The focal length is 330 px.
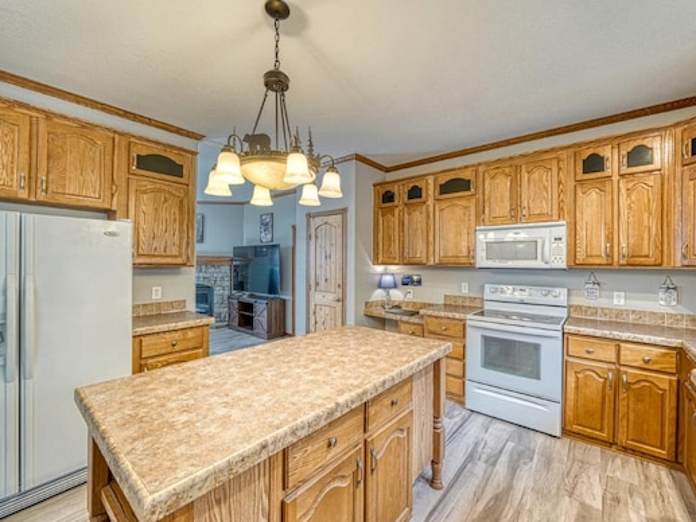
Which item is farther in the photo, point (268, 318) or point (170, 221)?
point (268, 318)

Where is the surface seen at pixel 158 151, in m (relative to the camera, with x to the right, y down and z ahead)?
(-1.71, -0.99, 3.09)

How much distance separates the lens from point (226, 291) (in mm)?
7400

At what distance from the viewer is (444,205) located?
11.9 ft

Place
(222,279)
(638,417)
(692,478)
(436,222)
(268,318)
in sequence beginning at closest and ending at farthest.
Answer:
(692,478)
(638,417)
(436,222)
(268,318)
(222,279)

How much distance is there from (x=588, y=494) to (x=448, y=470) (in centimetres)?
85

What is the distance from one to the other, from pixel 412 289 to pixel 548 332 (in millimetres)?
1786

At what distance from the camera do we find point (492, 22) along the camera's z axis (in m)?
1.73

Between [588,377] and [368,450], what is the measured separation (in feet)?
6.83

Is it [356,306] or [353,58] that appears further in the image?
[356,306]

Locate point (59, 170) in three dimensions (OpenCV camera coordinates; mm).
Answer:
(-2137, -677, 2577)

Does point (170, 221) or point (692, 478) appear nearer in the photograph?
point (692, 478)

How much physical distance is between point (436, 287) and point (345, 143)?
1.99m

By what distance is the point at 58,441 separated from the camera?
84.0 inches

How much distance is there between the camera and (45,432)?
82.4 inches

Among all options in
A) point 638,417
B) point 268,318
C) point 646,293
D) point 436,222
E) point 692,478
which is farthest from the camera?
point 268,318

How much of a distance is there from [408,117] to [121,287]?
2628mm

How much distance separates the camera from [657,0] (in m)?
1.54

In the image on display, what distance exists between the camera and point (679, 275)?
102 inches

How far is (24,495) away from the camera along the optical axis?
2.03 metres

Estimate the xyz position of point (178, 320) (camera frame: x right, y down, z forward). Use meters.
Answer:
(-1.43, 0.51, 2.88)

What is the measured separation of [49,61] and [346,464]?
2.96 metres

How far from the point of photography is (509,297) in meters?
3.36
